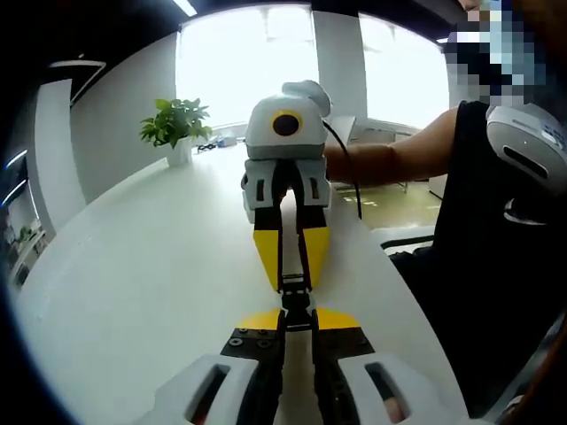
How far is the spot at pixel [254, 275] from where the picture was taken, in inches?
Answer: Approx. 6.8 in
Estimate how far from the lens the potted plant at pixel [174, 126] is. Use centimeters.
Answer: Approx. 62.6 cm
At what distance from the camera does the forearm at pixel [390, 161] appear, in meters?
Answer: Approx. 0.332 m
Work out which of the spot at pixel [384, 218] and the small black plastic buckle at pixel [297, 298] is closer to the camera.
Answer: The small black plastic buckle at pixel [297, 298]
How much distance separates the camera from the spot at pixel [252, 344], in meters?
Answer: Approx. 0.069 m
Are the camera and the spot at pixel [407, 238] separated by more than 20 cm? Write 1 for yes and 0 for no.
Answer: 1
